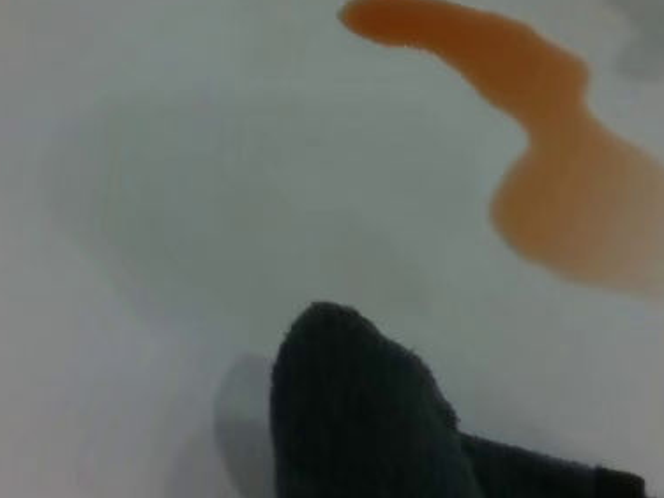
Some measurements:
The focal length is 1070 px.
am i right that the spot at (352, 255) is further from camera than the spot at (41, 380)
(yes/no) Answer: Yes.
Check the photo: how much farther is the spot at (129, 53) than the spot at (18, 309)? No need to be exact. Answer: 5cm.
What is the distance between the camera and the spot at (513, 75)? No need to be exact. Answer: 30cm.
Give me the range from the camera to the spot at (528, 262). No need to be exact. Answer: 26cm.
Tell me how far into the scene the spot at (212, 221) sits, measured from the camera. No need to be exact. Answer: 25cm.
